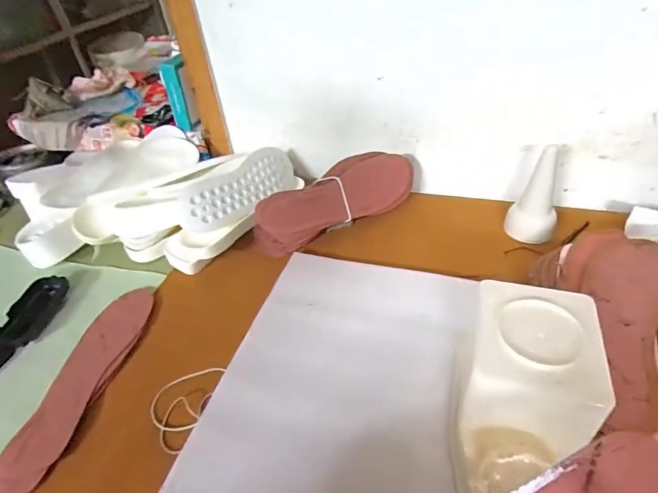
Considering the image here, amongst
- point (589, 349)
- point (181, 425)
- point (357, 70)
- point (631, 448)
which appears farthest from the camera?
point (357, 70)

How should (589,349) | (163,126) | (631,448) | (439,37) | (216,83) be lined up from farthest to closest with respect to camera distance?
(163,126) → (216,83) → (439,37) → (589,349) → (631,448)

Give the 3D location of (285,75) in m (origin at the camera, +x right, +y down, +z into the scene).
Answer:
(-0.071, -0.280, 0.662)

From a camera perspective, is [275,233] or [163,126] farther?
[163,126]

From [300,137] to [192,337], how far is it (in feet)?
1.264

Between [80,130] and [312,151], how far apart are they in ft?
1.630

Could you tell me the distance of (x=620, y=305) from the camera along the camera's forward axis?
1.310 ft

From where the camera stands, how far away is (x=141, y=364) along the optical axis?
1.644ft

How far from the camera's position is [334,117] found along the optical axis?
0.678 meters

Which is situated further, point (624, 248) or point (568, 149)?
point (568, 149)

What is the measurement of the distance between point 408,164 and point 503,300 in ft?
1.124

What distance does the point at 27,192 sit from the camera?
0.637 meters

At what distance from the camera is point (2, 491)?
399 millimetres

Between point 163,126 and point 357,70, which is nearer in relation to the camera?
point 357,70

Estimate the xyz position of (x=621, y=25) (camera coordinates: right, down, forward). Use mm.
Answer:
(353, -268, 488)

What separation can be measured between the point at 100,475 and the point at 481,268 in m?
0.525

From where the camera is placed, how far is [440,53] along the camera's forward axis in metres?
0.572

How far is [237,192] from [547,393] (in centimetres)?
48.0

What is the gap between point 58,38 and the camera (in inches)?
89.16

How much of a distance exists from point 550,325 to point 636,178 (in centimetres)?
40.2

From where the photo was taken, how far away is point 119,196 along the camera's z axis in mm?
605

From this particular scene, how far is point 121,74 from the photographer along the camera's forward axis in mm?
970

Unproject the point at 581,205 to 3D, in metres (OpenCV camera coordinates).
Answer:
(0.397, -0.065, 0.636)
